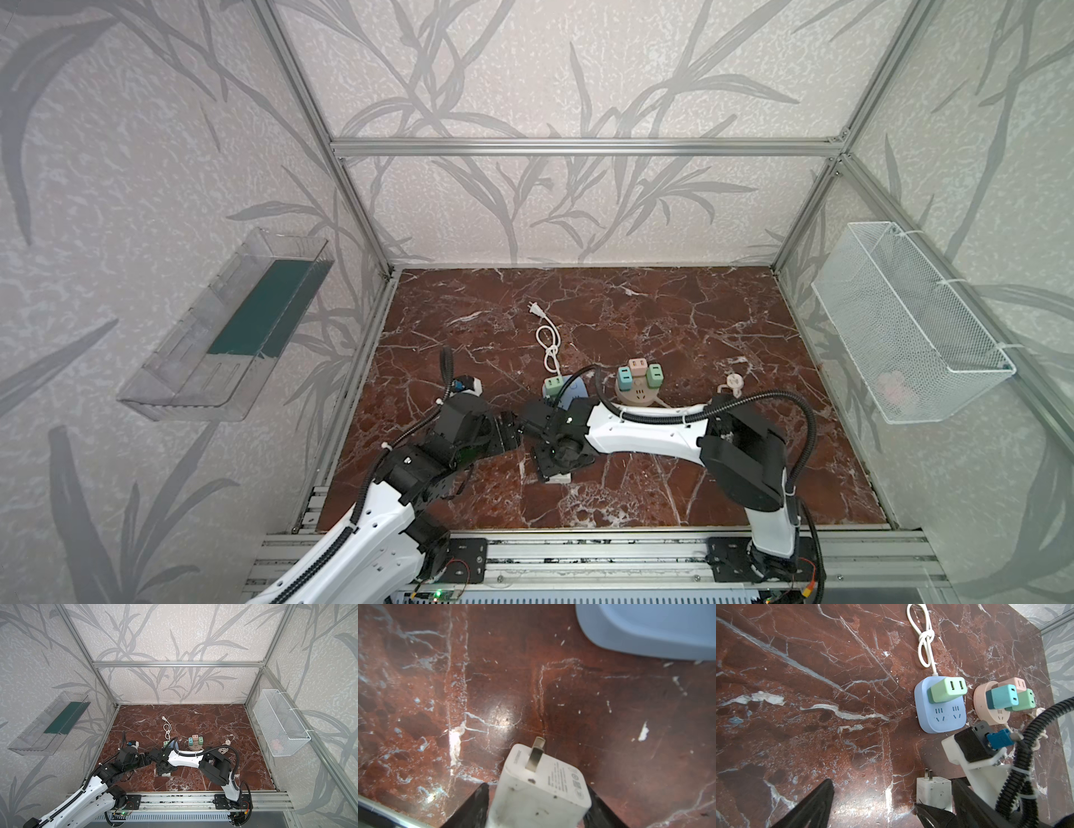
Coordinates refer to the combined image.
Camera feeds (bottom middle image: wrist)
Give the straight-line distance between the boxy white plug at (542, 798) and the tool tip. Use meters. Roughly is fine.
0.03 meters away.
